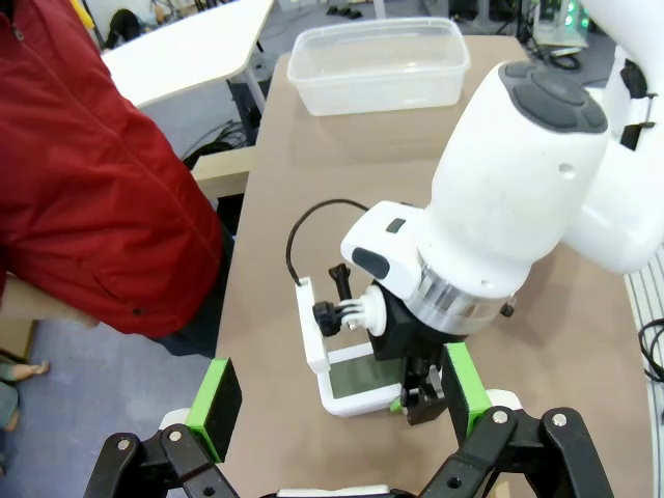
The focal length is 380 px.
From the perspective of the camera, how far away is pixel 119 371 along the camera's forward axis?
5.117 ft

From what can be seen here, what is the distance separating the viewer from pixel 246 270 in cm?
56.0

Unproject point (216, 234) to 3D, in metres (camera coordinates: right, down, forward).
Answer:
(-0.243, -0.042, 0.738)

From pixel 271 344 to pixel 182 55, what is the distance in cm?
100.9

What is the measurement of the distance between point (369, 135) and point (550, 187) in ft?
1.715

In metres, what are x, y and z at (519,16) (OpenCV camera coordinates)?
(1.133, -1.483, 1.800)

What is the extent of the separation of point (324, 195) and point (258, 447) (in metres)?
0.390

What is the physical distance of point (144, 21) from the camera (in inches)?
127.18

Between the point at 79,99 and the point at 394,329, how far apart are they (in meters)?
0.504

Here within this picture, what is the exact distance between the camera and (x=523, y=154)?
0.525 ft

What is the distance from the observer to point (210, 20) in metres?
1.139

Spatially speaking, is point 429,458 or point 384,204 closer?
point 384,204

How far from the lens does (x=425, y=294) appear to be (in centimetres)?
24.7

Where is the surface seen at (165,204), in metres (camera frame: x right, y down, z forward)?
(-0.275, -0.082, 0.562)

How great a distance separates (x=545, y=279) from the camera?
466mm

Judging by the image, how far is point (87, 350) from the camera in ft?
5.407

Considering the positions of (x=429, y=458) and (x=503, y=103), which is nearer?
(x=503, y=103)

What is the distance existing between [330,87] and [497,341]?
48.9cm

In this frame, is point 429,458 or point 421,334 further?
point 429,458

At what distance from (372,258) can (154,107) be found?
2.939 m

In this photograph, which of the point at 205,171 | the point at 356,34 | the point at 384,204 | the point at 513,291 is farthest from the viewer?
the point at 205,171

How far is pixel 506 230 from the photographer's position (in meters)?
0.189

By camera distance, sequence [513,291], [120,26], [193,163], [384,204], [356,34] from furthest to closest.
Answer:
1. [120,26]
2. [193,163]
3. [356,34]
4. [384,204]
5. [513,291]
